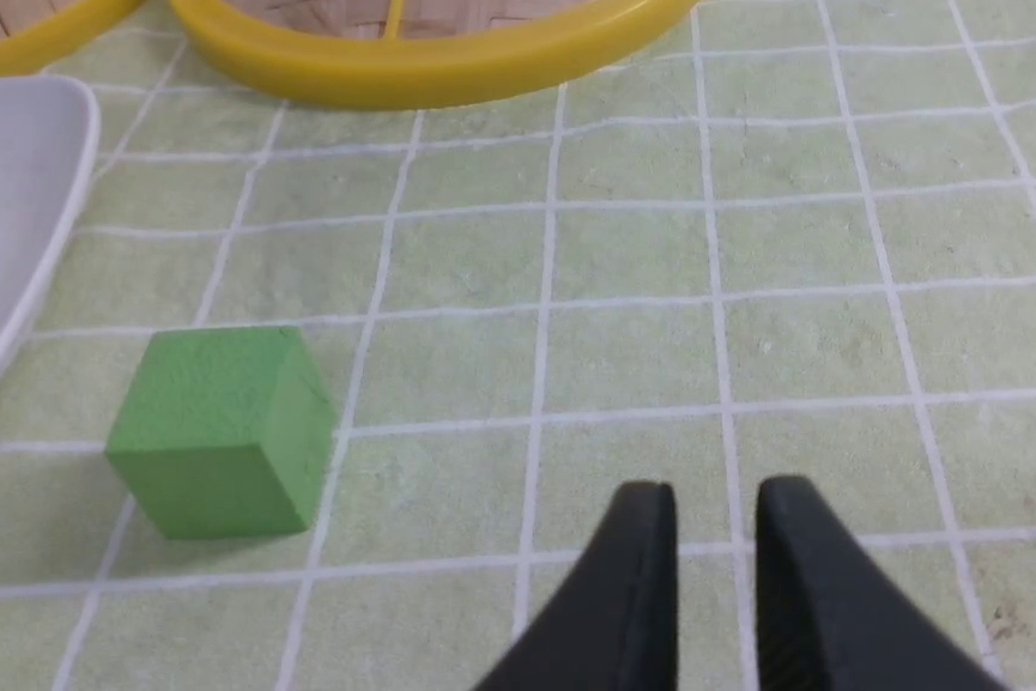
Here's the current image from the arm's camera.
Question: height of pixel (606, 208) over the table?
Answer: 0.0 cm.

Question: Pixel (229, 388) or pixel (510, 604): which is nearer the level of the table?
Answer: Pixel (510, 604).

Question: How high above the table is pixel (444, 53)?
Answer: 1.6 cm.

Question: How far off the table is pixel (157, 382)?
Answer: 3.6 cm.

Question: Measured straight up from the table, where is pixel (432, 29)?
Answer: 1.9 cm.

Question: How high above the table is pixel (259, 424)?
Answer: 3.5 cm.

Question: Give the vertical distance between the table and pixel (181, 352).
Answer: 3.6 cm.

